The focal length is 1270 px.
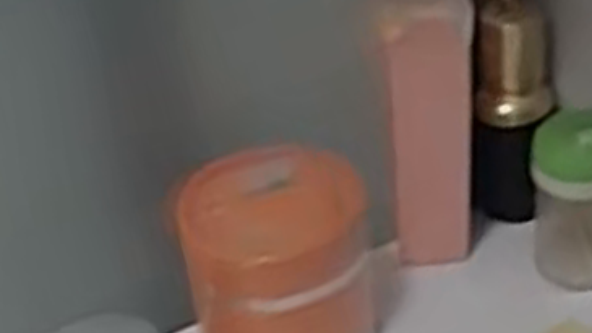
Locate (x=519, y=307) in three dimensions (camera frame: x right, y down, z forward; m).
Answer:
(0.111, 0.070, 0.627)

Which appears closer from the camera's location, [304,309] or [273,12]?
[273,12]

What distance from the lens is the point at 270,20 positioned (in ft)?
1.717

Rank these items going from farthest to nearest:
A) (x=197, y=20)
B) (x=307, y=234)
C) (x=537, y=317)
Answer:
(x=537, y=317) → (x=307, y=234) → (x=197, y=20)

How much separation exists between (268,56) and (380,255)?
0.532 ft

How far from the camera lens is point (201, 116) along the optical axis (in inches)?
23.56

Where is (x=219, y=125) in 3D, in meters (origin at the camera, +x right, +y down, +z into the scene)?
(-0.037, -0.020, 0.611)

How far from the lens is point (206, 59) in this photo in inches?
21.27

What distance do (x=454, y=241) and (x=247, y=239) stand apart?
0.463ft

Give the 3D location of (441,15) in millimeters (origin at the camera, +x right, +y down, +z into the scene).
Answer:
(69, -71, 594)

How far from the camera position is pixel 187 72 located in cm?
54.9

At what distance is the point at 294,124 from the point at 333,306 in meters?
0.104

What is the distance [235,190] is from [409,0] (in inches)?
4.96

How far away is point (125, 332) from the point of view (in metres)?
0.572

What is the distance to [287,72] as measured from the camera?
0.583m

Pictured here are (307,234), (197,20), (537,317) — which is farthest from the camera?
(537,317)

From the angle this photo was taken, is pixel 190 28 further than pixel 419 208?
No

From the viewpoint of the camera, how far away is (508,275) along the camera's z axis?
2.126ft

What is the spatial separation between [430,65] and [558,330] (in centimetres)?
14.3

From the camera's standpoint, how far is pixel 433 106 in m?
0.623

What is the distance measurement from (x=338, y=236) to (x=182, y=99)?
0.316ft

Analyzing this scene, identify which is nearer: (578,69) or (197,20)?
(197,20)

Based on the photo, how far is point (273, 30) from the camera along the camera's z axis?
1.761 ft
